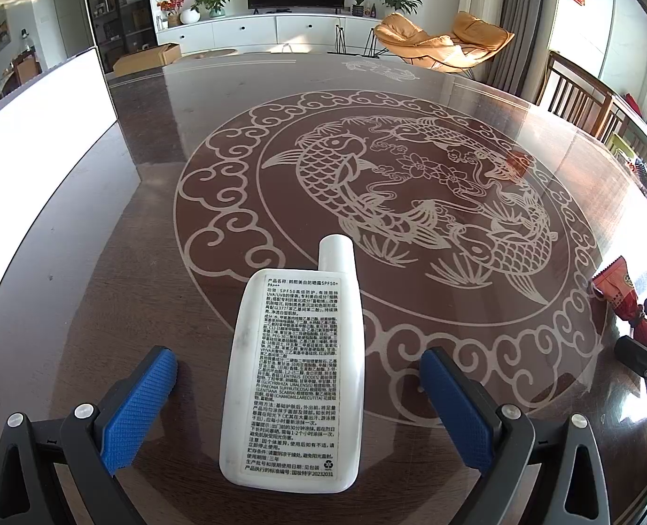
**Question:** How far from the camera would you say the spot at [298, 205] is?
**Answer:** Along the camera's viewing axis, the spot at [298, 205] is 16.8 centimetres out.

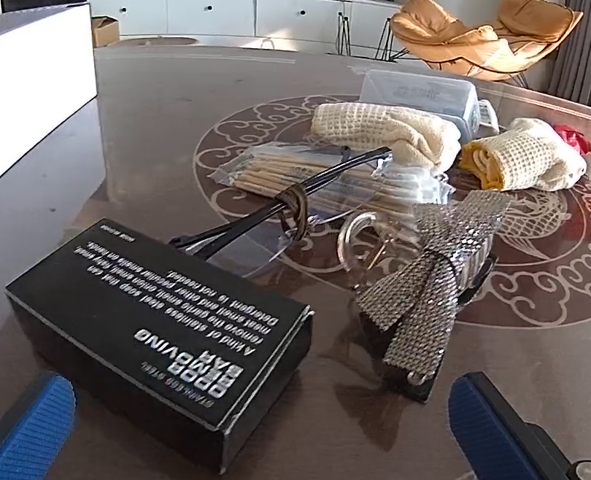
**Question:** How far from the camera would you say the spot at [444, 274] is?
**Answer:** Along the camera's viewing axis, the spot at [444, 274] is 16.1 centimetres out.

